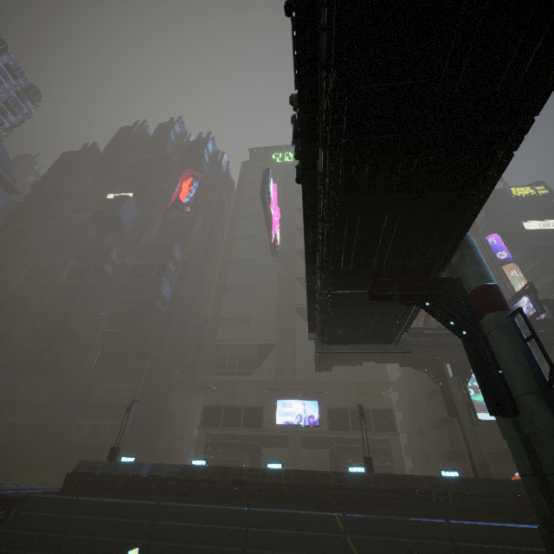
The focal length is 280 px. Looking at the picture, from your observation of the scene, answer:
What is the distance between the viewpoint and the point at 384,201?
8.25 m

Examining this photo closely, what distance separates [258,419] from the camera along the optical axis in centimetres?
3472

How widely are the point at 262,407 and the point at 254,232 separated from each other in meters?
32.0

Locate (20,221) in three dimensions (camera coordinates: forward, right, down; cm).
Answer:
(6041, -5597, -1218)

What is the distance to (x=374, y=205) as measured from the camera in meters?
8.40

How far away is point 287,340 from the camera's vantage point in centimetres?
4038

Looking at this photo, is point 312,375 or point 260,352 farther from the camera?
point 260,352

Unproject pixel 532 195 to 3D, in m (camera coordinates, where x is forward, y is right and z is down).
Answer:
(46.12, 42.59, -13.62)

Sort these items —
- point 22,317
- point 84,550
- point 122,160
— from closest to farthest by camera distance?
point 84,550, point 22,317, point 122,160

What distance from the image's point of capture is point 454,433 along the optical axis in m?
27.8

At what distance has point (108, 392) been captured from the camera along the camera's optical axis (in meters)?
38.3

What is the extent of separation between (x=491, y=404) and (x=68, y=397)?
48453 mm

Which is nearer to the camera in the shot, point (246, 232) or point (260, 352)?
point (260, 352)

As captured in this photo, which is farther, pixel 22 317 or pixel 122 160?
pixel 122 160

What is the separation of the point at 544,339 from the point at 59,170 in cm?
9649

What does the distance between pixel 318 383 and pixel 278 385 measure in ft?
18.4

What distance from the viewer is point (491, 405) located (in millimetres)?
8391

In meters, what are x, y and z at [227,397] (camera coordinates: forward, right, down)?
(36.44, -6.55, 15.88)

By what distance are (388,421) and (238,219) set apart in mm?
47313

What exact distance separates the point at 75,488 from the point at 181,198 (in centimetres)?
5454

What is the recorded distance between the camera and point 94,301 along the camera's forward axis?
1843 inches

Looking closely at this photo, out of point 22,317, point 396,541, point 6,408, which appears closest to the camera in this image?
point 396,541

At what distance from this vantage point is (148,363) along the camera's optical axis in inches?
1587
